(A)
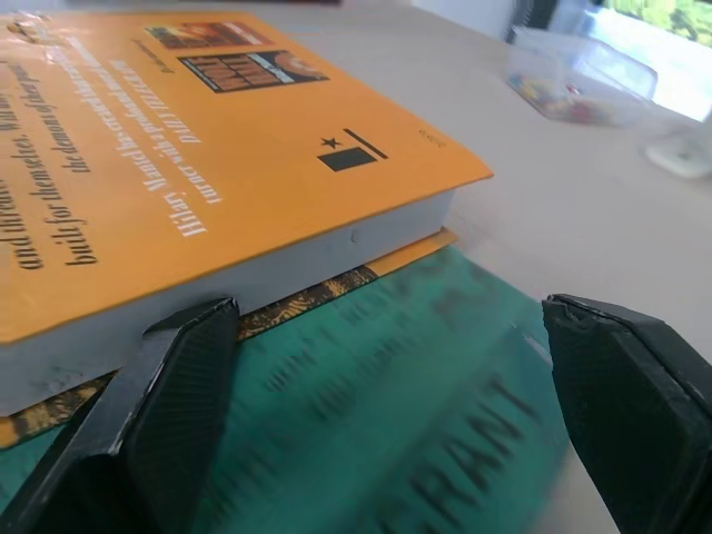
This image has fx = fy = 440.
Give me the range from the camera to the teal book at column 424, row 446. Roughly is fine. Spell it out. ten centimetres
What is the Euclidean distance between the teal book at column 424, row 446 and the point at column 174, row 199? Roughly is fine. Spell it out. eight centimetres
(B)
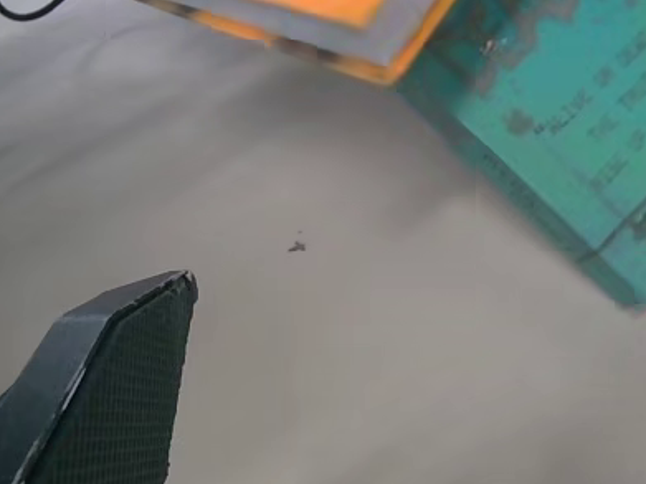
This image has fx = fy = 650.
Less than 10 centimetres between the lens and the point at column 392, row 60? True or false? false
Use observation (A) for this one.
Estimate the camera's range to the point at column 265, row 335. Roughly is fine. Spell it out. eleven centimetres
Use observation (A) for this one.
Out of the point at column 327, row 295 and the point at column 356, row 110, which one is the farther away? the point at column 356, row 110
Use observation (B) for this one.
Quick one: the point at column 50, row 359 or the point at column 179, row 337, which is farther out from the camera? the point at column 179, row 337
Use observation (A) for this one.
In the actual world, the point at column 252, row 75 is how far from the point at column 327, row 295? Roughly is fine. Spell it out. ten centimetres
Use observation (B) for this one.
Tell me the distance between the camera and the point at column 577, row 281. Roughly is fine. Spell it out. twenty-seven centimetres
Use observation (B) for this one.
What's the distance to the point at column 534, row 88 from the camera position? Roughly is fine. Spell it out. twenty-seven centimetres
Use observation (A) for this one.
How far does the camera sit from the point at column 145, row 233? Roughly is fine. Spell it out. nine centimetres
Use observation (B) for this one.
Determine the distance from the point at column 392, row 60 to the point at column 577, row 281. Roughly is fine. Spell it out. thirteen centimetres
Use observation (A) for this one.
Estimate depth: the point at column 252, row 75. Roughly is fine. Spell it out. seventeen centimetres
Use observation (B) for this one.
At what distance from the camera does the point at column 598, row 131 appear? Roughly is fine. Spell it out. twenty-seven centimetres
